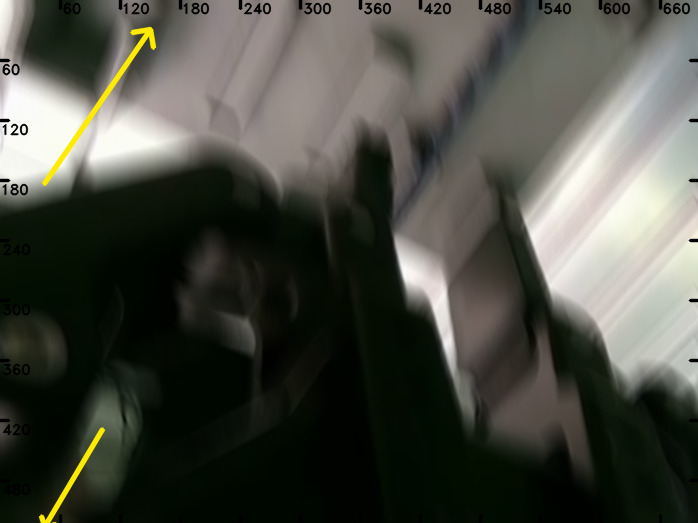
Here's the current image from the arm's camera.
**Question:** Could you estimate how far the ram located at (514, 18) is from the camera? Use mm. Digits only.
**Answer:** 241

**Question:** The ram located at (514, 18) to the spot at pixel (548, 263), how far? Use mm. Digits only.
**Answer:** 118

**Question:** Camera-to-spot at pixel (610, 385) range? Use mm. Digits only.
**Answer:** 114

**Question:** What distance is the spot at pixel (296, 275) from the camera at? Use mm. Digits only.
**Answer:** 107

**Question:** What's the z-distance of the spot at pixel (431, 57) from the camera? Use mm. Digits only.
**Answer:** 264

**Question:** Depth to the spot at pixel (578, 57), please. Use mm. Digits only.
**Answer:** 260

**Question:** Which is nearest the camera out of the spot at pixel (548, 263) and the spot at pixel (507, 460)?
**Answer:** spot at pixel (507, 460)

